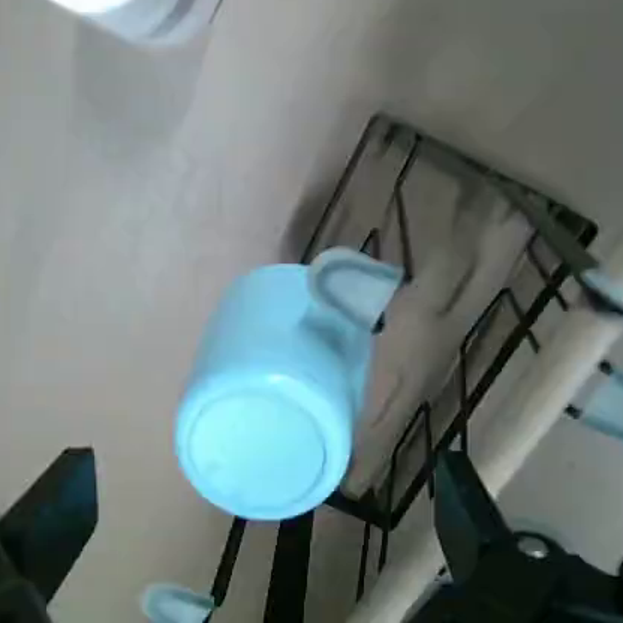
How wide is the light blue cup at pixel (270, 409), so I know how far to open the claw in millimetres? Digits only.
56
Tell me how far into the scene the light blue cup at pixel (270, 409) sits, measured from the camera. Answer in millimetres. Digits only.
176
